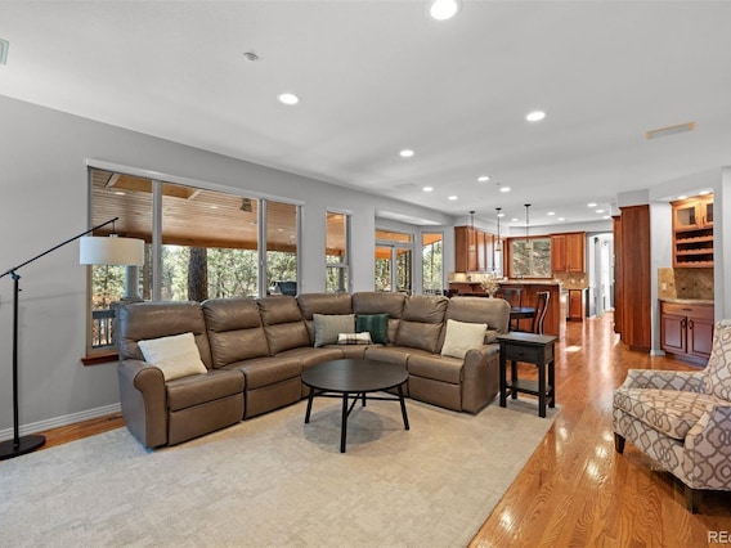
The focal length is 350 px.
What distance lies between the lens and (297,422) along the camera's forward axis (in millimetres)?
3183

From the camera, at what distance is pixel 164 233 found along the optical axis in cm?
403

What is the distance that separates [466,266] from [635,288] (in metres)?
3.51

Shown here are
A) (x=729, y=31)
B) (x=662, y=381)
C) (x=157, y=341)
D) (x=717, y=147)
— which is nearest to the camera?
(x=729, y=31)

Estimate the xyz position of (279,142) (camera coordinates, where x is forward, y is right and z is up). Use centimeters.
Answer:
(396, -94, 146)

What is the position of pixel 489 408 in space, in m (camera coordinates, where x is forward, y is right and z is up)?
(3.43, 1.23, -1.33)

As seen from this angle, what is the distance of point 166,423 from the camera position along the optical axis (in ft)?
9.16

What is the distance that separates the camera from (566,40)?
2.12 meters

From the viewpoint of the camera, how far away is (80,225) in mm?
3406

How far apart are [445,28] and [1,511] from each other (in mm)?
3808

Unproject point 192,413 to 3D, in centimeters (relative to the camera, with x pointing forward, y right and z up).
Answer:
(290, -139, -112)

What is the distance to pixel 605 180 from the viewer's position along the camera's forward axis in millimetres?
5270

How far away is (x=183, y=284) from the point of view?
4179mm

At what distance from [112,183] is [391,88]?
296 centimetres

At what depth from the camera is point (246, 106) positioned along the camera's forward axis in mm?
3115

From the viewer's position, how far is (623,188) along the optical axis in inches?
225

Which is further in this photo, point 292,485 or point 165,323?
point 165,323

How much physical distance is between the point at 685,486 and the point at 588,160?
12.1 feet

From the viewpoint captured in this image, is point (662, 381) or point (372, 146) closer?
point (662, 381)

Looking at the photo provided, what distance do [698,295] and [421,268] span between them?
5169 millimetres

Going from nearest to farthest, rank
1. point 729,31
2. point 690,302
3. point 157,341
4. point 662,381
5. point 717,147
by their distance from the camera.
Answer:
point 729,31
point 662,381
point 157,341
point 717,147
point 690,302

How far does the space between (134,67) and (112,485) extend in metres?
2.83

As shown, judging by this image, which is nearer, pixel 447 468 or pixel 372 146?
pixel 447 468
